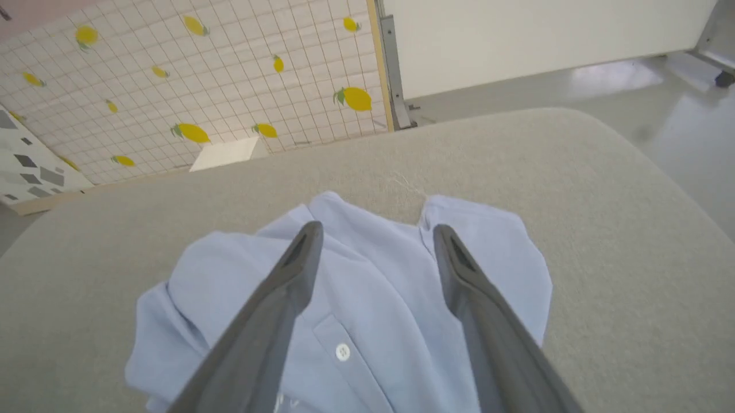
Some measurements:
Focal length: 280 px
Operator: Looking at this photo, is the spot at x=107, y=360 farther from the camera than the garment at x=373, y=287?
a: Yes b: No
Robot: a
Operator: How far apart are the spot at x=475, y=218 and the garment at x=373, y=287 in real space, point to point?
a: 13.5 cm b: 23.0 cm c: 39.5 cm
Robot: a
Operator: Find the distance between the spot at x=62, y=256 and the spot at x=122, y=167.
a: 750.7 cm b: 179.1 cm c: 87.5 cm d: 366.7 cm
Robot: c
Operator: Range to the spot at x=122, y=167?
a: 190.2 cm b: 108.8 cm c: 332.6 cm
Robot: b
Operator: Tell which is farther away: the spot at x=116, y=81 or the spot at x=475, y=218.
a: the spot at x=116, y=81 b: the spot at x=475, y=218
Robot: a
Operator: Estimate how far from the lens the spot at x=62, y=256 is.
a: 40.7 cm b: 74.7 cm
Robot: a
